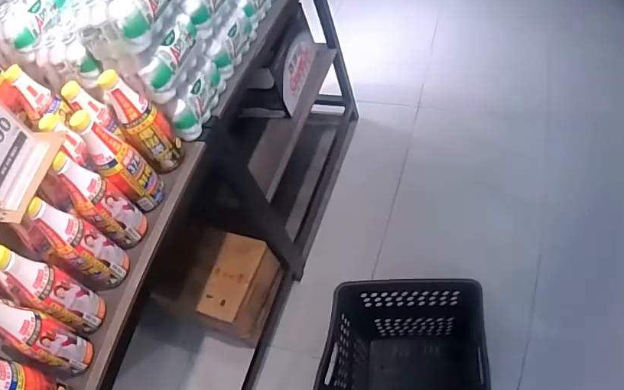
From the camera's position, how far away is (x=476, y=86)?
82.49 inches

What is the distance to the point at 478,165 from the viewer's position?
185.9 centimetres

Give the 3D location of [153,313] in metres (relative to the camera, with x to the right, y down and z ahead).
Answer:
(-0.609, 0.447, 1.710)

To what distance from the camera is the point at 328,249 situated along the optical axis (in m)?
1.868

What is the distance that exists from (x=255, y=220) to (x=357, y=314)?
0.449 meters

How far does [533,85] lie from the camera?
6.523 feet

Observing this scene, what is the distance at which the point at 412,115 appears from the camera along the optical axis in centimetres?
210.5

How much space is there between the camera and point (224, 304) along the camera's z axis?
142.5 centimetres

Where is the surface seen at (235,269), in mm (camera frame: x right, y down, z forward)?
(-244, 236, 1484)

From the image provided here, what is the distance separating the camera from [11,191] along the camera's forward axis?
2.420 feet

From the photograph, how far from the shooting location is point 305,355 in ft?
5.291

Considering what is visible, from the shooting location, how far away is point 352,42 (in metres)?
2.582

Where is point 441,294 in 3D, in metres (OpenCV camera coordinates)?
(0.350, 0.263, 1.219)
